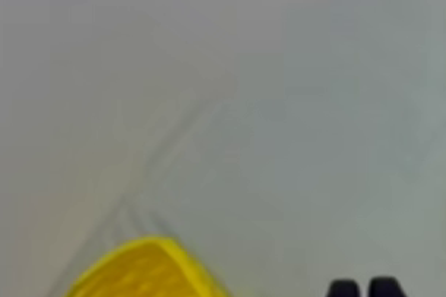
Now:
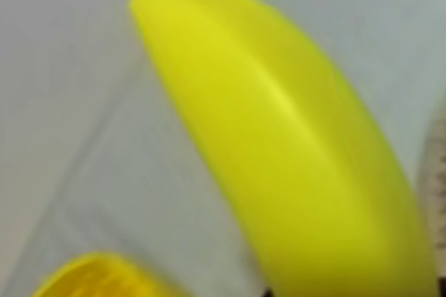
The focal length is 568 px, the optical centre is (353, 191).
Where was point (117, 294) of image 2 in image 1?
[165, 288]
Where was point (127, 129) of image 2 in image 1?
[192, 144]
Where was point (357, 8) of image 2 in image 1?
[412, 48]
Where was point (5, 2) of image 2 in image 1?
[94, 8]
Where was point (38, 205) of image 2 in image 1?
[100, 206]
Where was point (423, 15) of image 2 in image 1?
out of view
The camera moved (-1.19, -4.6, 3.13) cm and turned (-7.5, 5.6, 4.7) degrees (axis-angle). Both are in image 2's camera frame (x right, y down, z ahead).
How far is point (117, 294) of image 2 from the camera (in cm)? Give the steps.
Match in image 1: (165, 288)
Lens distortion: too large to triangulate
Depth by eye ≈ 41.6 cm
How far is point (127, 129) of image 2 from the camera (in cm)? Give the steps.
Match in image 1: (192, 144)
Lens distortion: too large to triangulate
Depth by eye ≈ 50.6 cm
